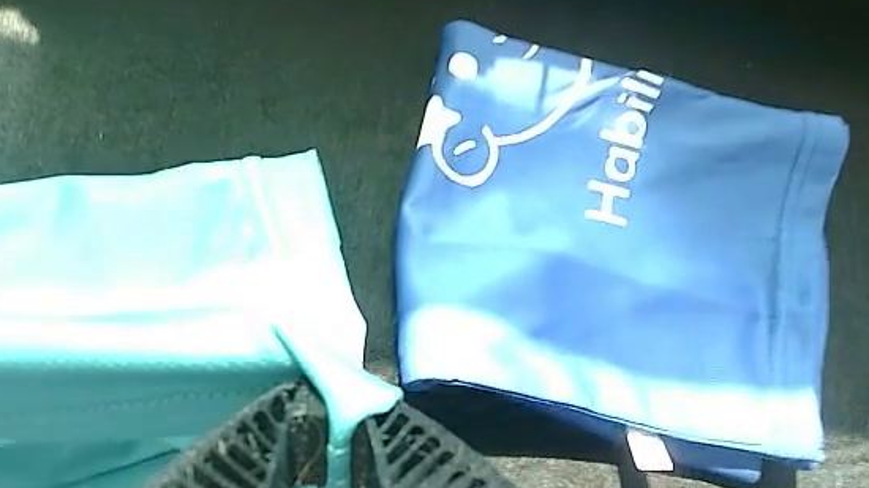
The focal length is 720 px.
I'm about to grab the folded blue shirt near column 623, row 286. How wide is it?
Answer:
18.1cm
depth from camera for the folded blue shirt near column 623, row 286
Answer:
27.9cm
